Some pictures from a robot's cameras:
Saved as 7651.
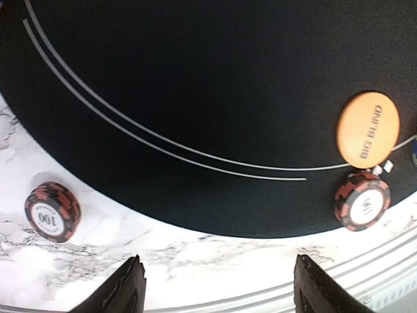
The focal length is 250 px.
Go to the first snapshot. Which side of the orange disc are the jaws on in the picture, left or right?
left
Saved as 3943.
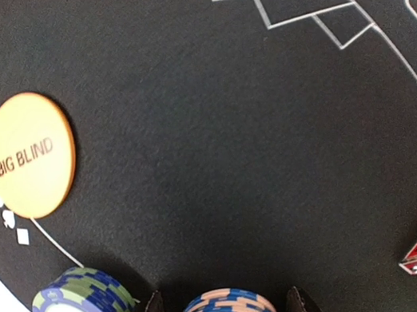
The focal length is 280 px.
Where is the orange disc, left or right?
left
